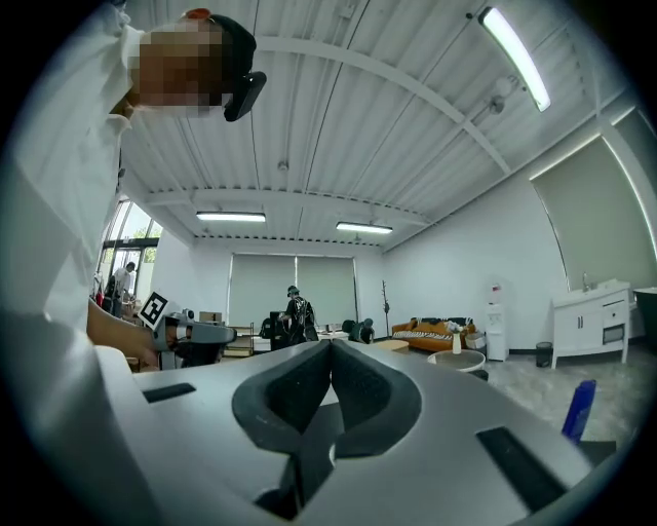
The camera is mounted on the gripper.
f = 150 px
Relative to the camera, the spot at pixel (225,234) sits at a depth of 3.6 m.
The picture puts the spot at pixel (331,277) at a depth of 4.6 m.
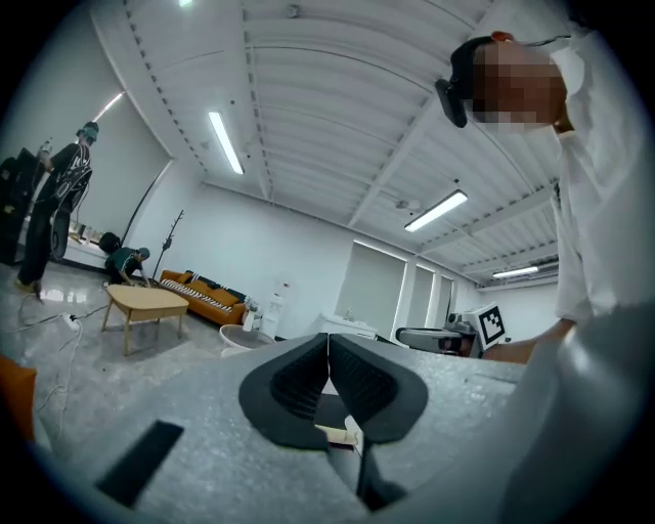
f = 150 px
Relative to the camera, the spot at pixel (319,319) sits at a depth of 3.1 m.
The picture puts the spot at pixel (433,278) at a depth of 4.0 m.
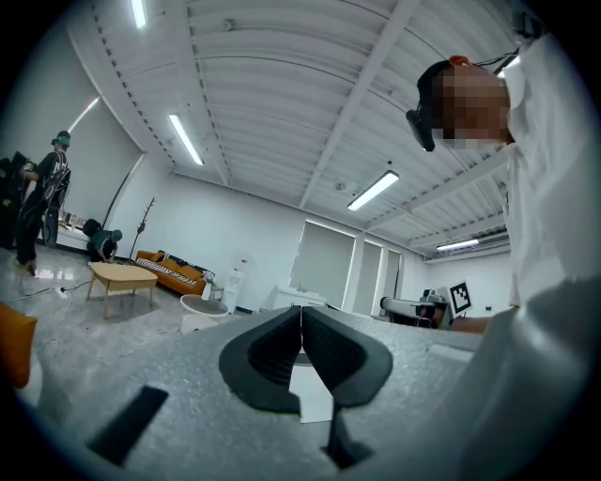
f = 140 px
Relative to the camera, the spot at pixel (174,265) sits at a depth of 2.5 m.
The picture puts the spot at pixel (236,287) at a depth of 2.7 m.
